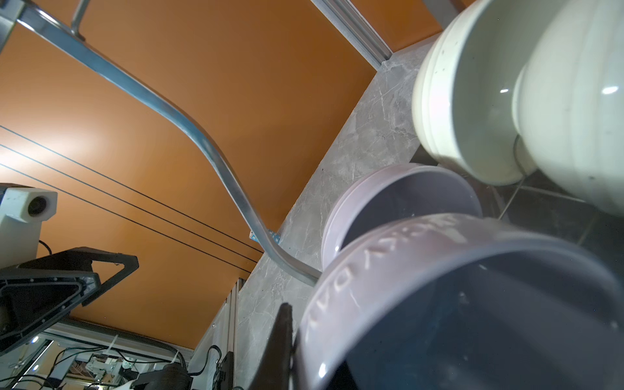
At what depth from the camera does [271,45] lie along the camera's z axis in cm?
53.1

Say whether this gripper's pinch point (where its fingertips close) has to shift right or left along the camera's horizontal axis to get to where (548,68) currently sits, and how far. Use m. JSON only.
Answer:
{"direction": "right", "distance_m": 0.097}

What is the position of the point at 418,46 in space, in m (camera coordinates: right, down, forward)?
(0.235, -0.278, 0.453)

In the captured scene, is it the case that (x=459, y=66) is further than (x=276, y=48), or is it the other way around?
(x=276, y=48)

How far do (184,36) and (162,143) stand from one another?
0.757 feet

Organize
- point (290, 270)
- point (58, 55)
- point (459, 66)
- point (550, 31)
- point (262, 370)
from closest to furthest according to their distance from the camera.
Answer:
point (262, 370)
point (550, 31)
point (459, 66)
point (290, 270)
point (58, 55)

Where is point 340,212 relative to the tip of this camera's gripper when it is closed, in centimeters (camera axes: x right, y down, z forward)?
(2.1, -3.8, 4.1)

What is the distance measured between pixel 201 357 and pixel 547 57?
0.83 meters

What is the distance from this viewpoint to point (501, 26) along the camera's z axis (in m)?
0.13

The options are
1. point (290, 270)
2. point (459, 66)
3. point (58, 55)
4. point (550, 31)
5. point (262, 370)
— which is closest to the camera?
point (262, 370)

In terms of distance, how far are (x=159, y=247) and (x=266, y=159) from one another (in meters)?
0.36

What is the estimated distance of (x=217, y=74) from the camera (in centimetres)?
51.8

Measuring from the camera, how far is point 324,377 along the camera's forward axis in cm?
5.5

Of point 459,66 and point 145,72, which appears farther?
point 145,72

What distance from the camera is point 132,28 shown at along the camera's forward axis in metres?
0.46

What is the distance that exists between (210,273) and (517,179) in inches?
27.34

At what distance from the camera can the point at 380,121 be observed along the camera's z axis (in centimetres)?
43.4

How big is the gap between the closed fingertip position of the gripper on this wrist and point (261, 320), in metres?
0.41

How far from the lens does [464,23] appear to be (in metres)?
0.12

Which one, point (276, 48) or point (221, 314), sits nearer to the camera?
point (276, 48)

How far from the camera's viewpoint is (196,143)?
0.16 meters

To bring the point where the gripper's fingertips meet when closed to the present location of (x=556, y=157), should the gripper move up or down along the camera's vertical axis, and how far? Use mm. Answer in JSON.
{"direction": "up", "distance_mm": 64}

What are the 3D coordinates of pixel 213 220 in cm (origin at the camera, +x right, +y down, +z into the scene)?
(-25.4, 7.8, 60.6)

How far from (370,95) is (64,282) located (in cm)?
58.0

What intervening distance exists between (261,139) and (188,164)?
0.19 meters

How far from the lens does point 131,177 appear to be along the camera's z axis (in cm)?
52.8

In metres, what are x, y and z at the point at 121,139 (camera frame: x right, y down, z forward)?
(-0.423, -0.109, 0.504)
